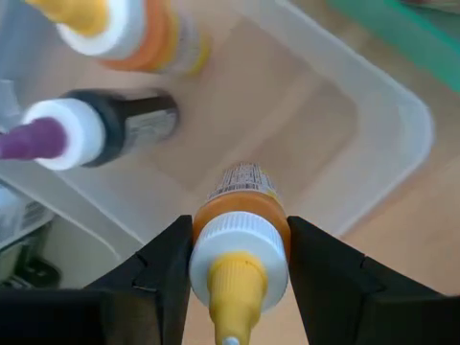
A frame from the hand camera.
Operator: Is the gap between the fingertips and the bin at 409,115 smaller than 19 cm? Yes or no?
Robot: yes
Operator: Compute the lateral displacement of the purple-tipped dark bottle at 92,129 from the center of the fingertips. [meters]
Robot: 0.056 left
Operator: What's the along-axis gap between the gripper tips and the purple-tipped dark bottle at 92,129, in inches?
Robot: 0.9
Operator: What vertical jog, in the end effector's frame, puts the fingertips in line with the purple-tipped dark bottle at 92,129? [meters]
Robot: 0.031 up
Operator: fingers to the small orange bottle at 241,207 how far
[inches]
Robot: 0.6
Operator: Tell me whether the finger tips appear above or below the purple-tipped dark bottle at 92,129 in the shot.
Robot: below
